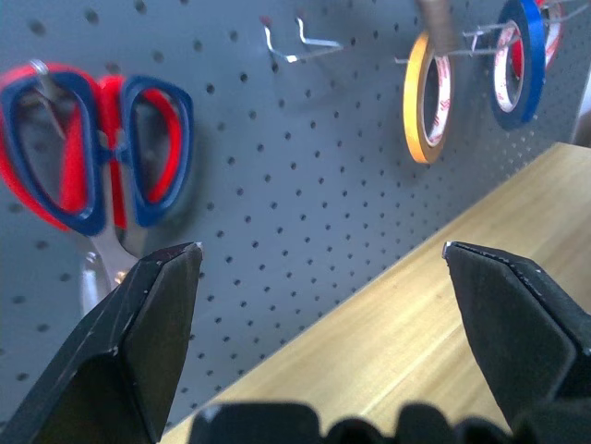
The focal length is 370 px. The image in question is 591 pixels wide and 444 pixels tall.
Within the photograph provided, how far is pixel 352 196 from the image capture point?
0.330 m

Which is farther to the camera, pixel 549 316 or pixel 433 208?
pixel 433 208

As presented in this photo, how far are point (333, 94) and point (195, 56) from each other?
110 millimetres

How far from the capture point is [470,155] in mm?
434

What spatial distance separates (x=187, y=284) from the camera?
9.4cm

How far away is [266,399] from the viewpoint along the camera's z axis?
315 mm

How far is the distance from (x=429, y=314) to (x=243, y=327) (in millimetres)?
183

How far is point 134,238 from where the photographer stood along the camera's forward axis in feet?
0.657

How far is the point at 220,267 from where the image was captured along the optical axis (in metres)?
0.273

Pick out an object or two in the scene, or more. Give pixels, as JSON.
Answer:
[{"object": "yellow tape ring", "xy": [424, 96]}, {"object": "blue tape", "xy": [520, 61]}, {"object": "wire hook", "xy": [462, 51]}]

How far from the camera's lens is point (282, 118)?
0.838 feet

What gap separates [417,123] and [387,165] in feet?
0.241

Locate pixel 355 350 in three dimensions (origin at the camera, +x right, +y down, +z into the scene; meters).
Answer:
(0.055, 0.117, 0.339)

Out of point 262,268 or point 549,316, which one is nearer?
point 549,316

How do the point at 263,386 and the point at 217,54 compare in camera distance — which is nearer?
the point at 217,54

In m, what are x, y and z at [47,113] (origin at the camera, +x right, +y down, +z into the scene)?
(-0.116, -0.052, 0.169)

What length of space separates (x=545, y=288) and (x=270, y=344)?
0.959 feet

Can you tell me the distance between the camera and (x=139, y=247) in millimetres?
206
